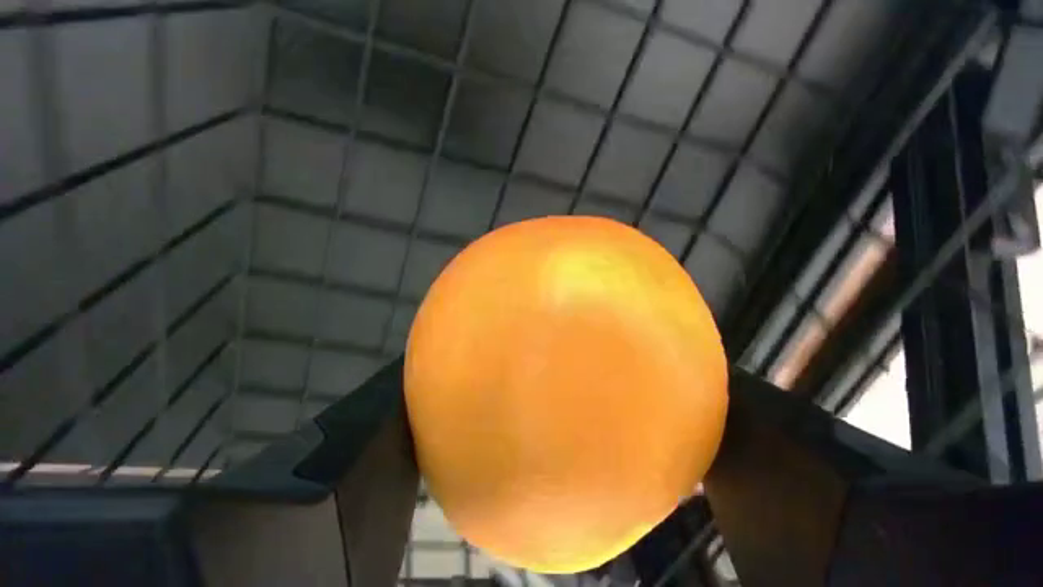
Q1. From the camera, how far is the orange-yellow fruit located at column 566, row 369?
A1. I'd say 7.2 cm.

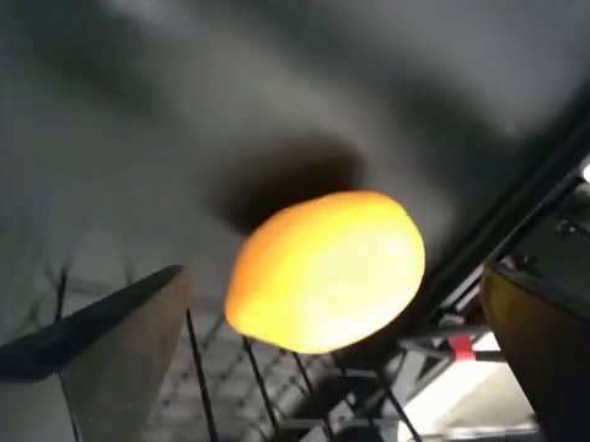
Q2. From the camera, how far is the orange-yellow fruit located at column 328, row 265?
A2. I'd say 13.3 cm.

